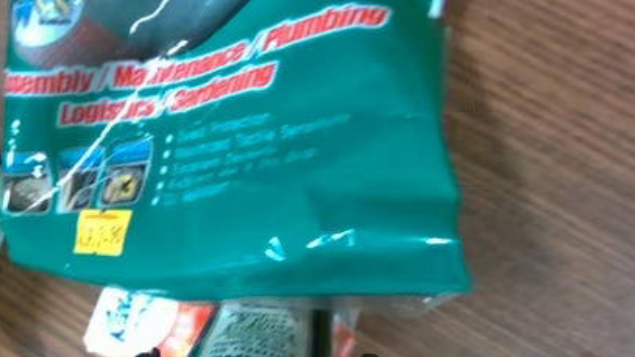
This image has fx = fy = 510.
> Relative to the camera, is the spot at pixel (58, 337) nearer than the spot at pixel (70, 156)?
no
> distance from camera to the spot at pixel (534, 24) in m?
0.147 m
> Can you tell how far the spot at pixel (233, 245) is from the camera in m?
0.110 m
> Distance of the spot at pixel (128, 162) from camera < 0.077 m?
no
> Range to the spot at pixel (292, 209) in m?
0.104 m
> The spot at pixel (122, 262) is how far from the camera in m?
0.126 m
